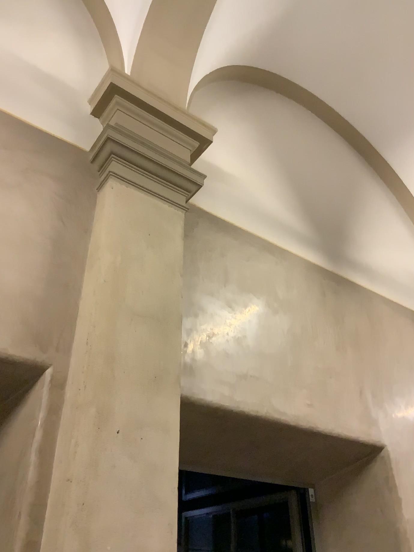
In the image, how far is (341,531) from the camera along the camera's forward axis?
3.47 meters

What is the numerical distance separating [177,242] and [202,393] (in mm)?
925

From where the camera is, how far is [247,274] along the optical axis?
11.6 feet

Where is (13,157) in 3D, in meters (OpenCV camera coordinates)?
(-1.10, -0.67, 2.72)

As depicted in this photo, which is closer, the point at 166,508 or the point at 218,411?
the point at 166,508

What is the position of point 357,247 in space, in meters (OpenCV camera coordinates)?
(1.49, -0.28, 4.74)

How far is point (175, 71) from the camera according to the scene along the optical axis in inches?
147

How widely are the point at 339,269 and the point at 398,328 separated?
81 cm

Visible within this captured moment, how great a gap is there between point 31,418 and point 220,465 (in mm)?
1559

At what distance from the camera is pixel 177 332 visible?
2648 mm

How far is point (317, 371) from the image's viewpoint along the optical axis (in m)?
3.51

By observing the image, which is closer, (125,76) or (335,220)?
(125,76)

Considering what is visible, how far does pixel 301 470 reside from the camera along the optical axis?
357 centimetres

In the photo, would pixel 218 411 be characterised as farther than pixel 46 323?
Yes

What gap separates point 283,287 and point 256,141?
5.33 ft

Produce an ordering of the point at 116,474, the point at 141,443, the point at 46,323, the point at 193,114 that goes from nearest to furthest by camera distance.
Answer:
the point at 116,474
the point at 141,443
the point at 46,323
the point at 193,114

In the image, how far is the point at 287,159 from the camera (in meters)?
4.79

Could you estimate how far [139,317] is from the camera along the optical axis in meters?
2.51

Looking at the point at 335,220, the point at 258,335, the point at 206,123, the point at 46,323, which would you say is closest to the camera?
the point at 46,323

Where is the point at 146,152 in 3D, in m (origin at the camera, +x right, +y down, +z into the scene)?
(-0.39, -0.79, 3.07)

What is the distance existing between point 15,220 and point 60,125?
869mm

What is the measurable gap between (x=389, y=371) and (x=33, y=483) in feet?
10.1

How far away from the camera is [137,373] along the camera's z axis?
235 cm
